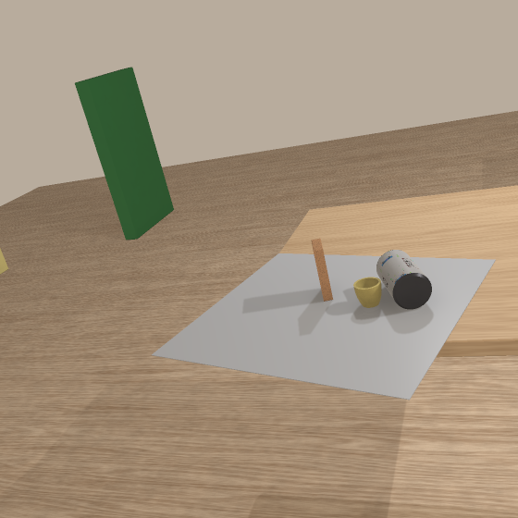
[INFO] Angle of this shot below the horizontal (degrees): 21
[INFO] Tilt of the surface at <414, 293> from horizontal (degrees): 90
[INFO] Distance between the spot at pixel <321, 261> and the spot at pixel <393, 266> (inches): 5.1
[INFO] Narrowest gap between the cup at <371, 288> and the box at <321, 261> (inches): 2.1
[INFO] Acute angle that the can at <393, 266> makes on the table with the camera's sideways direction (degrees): 86
